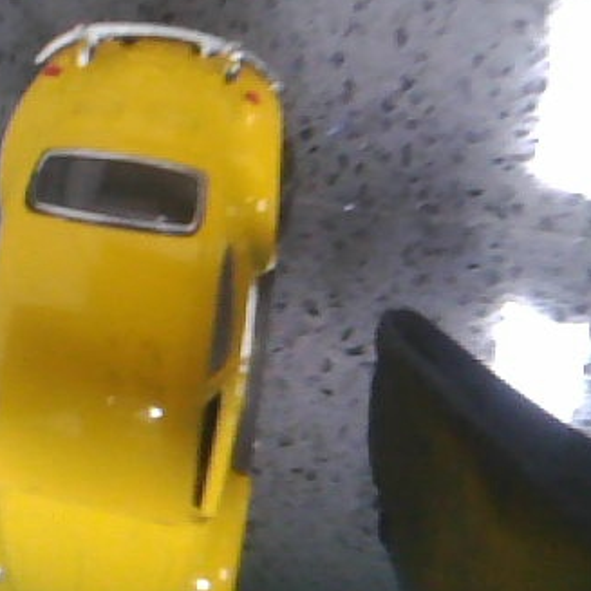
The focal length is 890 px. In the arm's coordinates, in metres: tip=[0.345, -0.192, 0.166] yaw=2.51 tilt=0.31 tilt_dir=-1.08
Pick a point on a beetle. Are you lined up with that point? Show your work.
Beetle: pixel (132, 333)
Going straight down, the gripper lands at: (170, 414)
Error right in the picture ≈ -0.005 m
Error up in the picture ≈ 0.011 m
Picture right, in the arm's axes = (cos(yaw), sin(yaw)) = (cos(2.51), sin(2.51)) = (-0.807, 0.590)
Picture up, in the arm's axes = (-sin(yaw), cos(yaw)) = (-0.590, -0.807)
Move = error right * picture right + error up * picture up = -0.005 * (-0.807, 0.590) + 0.011 * (-0.590, -0.807) = (-0.002, -0.012) m
Target = tip + move = (0.345, -0.192) + (-0.002, -0.012) = (0.343, -0.204) m
Length of the move = sqrt((-0.002)^2 + (-0.012)^2) = 0.012 m
Lined up (within 0.02 m)? 0.012 < 0.02, so yes
